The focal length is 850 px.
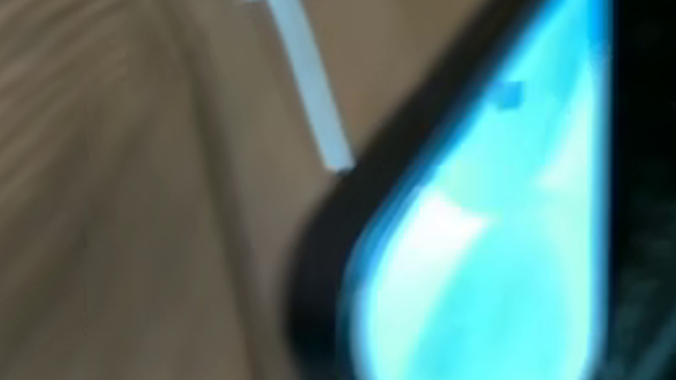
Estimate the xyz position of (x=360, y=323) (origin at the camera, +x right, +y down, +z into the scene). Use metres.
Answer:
(0.002, 0.012, 0.076)

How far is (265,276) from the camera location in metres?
0.474

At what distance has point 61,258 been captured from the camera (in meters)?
0.313

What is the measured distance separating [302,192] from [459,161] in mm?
458

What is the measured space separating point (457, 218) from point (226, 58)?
395mm

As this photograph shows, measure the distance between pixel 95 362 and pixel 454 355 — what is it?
0.817 ft

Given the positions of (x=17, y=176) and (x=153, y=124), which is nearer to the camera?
(x=17, y=176)

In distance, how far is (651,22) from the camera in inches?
6.56

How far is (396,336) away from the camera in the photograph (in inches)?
3.29

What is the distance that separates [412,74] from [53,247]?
63.7 cm

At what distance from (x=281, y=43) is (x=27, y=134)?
268 millimetres

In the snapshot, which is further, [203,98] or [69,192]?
[203,98]

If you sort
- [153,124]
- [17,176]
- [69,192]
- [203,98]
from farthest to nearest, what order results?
[203,98] > [153,124] > [69,192] > [17,176]

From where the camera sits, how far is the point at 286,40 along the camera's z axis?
56.1 cm

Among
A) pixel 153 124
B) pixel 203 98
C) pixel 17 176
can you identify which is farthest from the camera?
pixel 203 98

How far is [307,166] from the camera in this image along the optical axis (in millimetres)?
560

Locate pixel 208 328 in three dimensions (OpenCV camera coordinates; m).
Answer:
(-0.060, 0.065, 0.405)

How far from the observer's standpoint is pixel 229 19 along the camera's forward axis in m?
0.482

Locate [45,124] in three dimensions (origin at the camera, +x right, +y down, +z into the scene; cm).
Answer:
(-10.4, -2.3, 31.8)

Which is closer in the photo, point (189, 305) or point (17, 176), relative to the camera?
point (17, 176)

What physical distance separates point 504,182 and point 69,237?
246 mm

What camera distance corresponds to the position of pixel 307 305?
0.250 ft

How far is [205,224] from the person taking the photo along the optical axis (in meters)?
0.419
